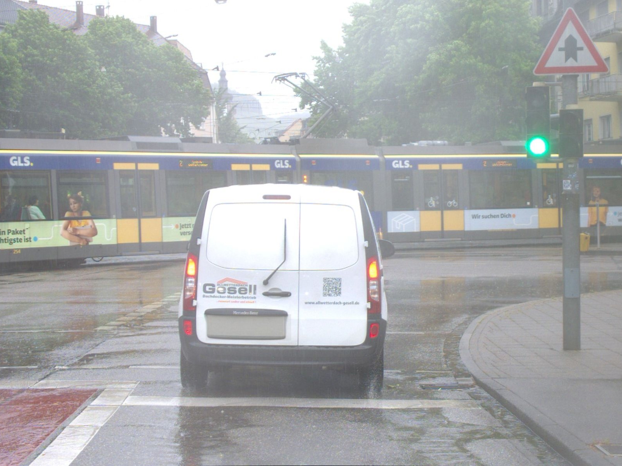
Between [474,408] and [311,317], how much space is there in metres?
1.49

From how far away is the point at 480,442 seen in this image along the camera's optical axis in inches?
359

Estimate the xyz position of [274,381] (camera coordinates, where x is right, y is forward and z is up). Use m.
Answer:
(-0.29, 10.70, -1.19)

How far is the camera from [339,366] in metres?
10.6

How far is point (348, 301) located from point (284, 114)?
1.58 meters

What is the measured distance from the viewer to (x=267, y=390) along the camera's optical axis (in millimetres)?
10721

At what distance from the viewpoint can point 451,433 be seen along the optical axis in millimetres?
9475

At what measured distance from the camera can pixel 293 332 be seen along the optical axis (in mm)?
10682

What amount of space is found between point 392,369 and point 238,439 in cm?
135

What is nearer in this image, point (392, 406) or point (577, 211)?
point (392, 406)

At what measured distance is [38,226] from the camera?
1290 inches

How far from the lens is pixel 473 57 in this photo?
6141 centimetres

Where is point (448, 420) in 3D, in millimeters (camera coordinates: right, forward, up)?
(1055, 10200, -1424)

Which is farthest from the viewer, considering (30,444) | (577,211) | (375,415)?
(577,211)

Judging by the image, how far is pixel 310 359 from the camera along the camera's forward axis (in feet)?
35.1

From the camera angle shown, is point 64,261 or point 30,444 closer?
point 30,444

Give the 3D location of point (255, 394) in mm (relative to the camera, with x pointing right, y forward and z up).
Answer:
(-440, 10678, -1289)

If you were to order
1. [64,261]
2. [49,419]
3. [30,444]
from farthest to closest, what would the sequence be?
[64,261], [49,419], [30,444]

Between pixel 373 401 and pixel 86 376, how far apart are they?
9.63 feet

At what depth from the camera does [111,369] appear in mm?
12769

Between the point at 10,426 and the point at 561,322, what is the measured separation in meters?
10.3

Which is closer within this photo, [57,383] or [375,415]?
[375,415]

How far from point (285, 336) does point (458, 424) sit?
1643 mm
